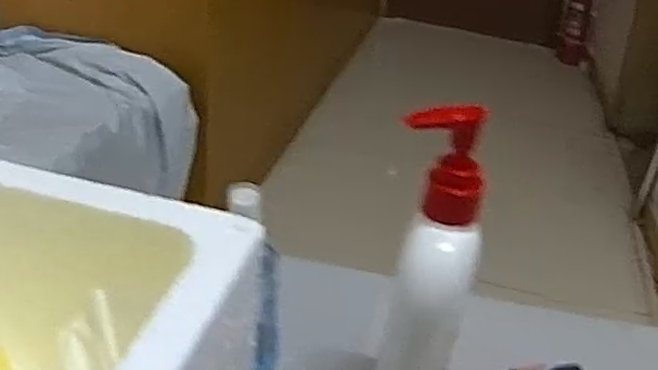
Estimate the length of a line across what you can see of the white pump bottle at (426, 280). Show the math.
Real span ≈ 3.7 cm
Edge pixels: (394, 276), (472, 287)
Apparent span = √((472 - 394)² + (287 - 276)²) = 79 px
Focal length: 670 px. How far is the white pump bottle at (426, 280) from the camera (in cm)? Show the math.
Depth = focal length · real span / apparent span = 670 · 3.7 / 79 = 31.4 cm
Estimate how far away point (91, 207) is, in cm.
27.4
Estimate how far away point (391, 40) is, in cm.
337.8
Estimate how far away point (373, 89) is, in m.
2.79
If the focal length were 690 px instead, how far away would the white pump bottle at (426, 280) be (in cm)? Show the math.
Depth = focal length · real span / apparent span = 690 · 3.7 / 79 = 32.3 cm
